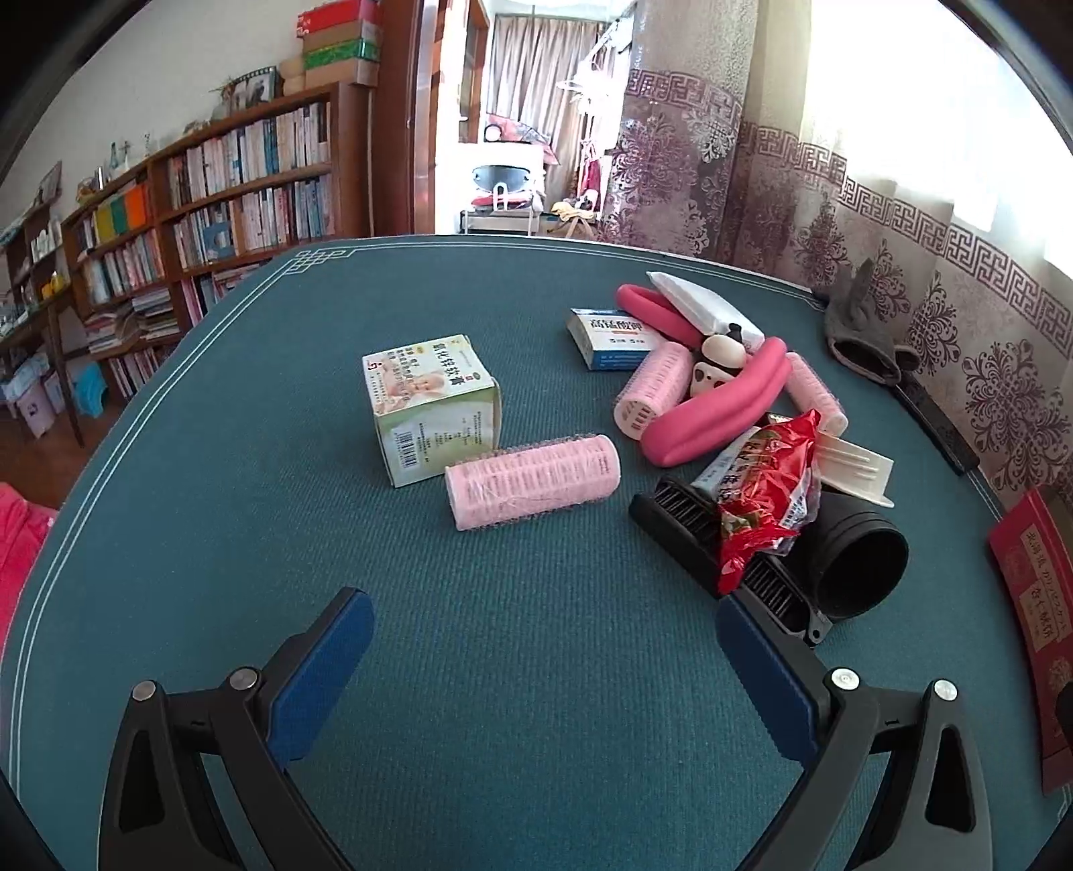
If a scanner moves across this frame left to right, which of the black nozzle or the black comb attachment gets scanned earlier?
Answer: the black comb attachment
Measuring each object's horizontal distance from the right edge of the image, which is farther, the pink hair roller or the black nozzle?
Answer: the pink hair roller
